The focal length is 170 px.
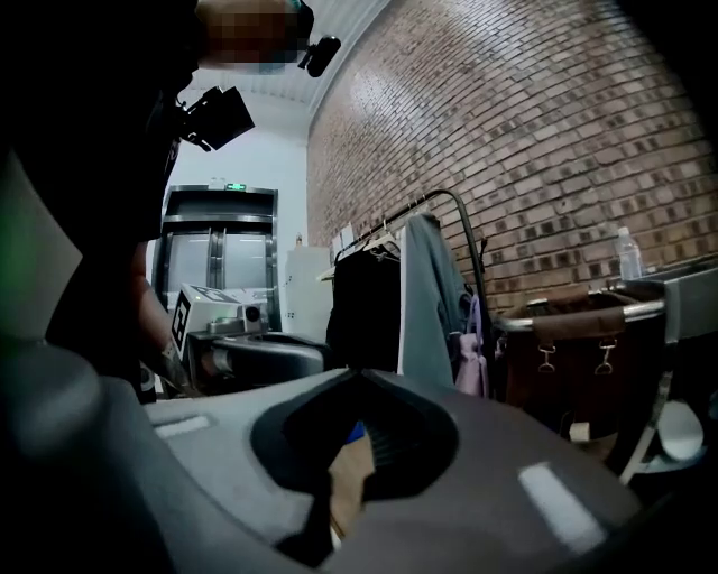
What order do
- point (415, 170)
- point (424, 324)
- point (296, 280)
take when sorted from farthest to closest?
1. point (296, 280)
2. point (415, 170)
3. point (424, 324)

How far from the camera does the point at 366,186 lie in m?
1.33

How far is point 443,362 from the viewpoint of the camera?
0.35 m

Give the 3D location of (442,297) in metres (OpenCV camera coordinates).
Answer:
(0.257, 0.033, 0.507)

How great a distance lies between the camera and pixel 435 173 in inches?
30.82

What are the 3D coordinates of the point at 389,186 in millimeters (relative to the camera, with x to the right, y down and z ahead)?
(202, -717, 1094)

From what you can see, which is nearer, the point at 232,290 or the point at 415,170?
the point at 415,170

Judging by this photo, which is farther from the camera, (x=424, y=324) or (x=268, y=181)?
(x=268, y=181)

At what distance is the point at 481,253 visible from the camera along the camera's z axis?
469 millimetres

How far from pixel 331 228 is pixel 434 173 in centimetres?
139.1

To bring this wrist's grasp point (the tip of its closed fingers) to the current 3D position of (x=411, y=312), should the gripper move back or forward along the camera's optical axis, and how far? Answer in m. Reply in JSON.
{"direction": "forward", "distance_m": 0.315}

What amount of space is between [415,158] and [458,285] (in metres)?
0.82

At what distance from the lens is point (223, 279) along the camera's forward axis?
2.20m

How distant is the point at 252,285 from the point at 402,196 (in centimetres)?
253.0

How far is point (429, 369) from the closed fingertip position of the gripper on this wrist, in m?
0.35

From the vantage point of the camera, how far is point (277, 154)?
258.6cm

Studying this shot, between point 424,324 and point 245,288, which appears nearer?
point 424,324

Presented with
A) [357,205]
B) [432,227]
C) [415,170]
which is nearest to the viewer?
[432,227]

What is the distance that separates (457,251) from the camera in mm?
747

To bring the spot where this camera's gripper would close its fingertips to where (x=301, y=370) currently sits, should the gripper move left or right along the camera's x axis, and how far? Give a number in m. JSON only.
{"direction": "left", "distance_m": 0.038}

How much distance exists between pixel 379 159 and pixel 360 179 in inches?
11.23

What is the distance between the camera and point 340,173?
1713mm

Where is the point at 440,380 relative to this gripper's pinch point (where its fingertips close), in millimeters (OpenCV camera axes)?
(192, 165, 241)

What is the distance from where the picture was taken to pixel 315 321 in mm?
1909

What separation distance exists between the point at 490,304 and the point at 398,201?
0.82m

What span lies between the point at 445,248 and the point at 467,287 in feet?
0.77

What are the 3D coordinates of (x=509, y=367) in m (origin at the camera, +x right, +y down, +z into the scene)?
(0.320, 0.172, 0.276)
